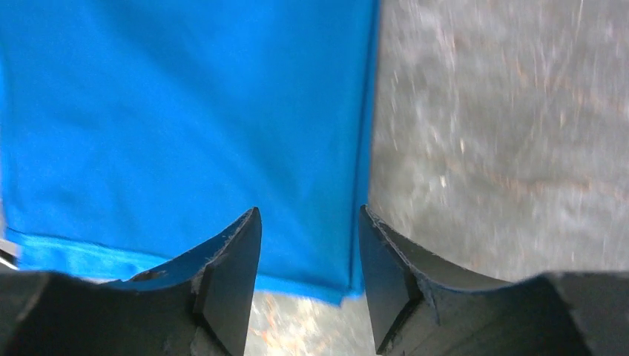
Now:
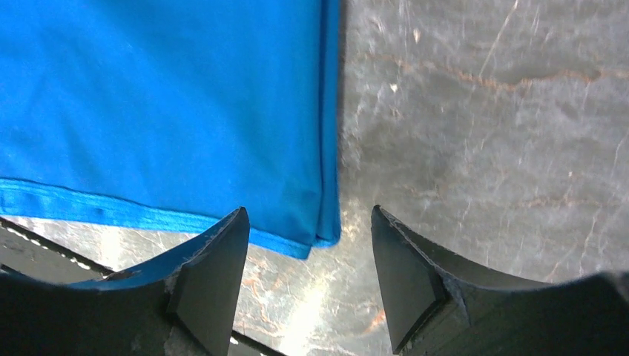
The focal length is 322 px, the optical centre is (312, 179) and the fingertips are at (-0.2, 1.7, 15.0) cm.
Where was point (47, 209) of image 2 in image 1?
[74, 266]
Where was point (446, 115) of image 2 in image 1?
[481, 206]
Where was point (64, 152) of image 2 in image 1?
[105, 211]
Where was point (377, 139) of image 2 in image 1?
[427, 221]
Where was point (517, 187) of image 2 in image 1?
[534, 266]
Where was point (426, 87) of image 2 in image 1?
[467, 183]
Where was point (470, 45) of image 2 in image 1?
[501, 155]
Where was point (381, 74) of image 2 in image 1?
[434, 170]
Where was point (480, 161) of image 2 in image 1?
[506, 244]
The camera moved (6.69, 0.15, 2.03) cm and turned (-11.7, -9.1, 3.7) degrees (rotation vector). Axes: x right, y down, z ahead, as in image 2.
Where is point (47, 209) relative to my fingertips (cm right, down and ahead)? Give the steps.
In image 1: (74, 266)
Lens distortion: small
Without the rotation = (74, 266) rotated by (11.7, 9.1, -3.7) degrees = (155, 205)
Shift in x = 155 - 47 = 108 px
Pixels from centre = 155 - 312 = -157 px
Depth = (focal length * move right - pixels from centre * move ahead) / shift = (322 * 6.69 - (-157) * 2.03) / 108 = (2154.18 - (-318.71)) / 108 = 2472.89 / 108 = 22.9 cm
Right of the camera ~ -19.1 cm
Down from the camera ~ 2.2 cm
From the fingertips = (right, down, depth) - fingertips = (-19.1, 2.2, 22.9) - (-0.2, 1.7, 15.0) = (-18.9, 0.5, 7.9) cm
Between the fingers? no
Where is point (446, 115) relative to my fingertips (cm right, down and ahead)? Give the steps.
In image 1: (481, 206)
Lens distortion: small
Without the rotation = (481, 206) rotated by (11.7, 9.1, -3.7) degrees = (554, 125)
Shift in x = 554 - 446 = 108 px
Pixels from centre = 554 - 312 = 242 px
Depth = (focal length * move right - pixels from centre * move ahead) / shift = (322 * 6.69 - 242 * 2.03) / 108 = (2154.18 - 491.26) / 108 = 1662.92 / 108 = 15.4 cm
Right of the camera = (x - centre x) * depth / focal length = (446 - 312) * 15.4 / 322 = 6.4 cm
Down from the camera = (y - centre y) * depth / focal length = (115 - 179) * 15.4 / 322 = -3.1 cm
From the fingertips = (right, down, depth) - fingertips = (6.4, -3.1, 15.4) - (-0.2, 1.7, 15.0) = (6.6, -4.8, 0.4) cm
Between the fingers? no
